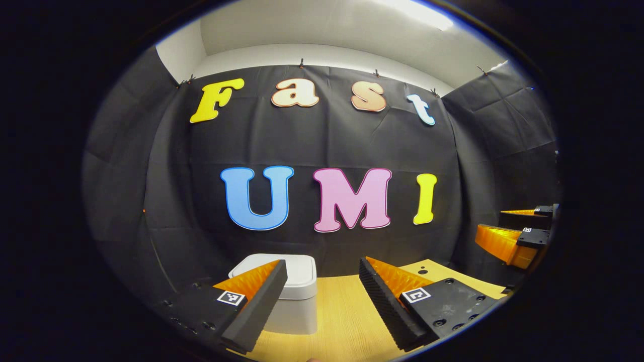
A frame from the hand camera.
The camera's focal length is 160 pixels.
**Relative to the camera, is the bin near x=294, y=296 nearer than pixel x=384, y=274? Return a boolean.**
false

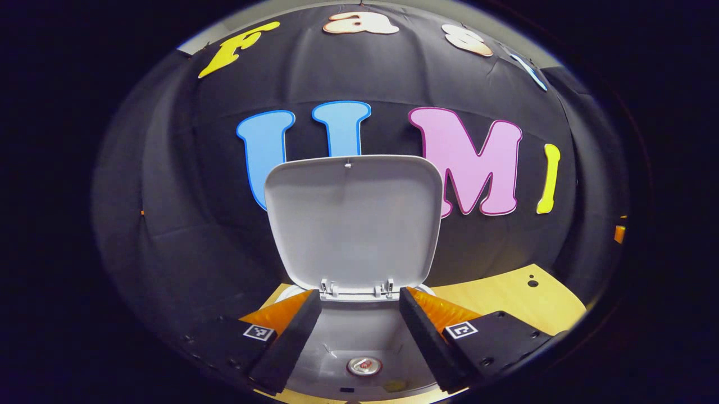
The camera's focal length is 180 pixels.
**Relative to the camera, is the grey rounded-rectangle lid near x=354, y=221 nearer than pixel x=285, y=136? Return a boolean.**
true

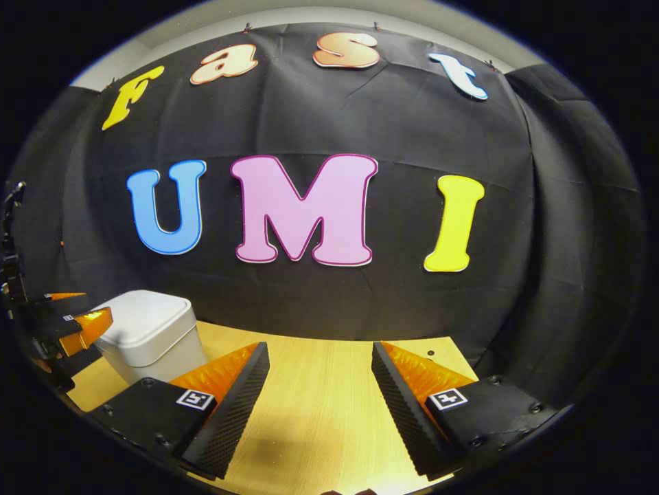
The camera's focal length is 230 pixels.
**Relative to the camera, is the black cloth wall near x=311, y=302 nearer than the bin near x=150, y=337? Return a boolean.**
false

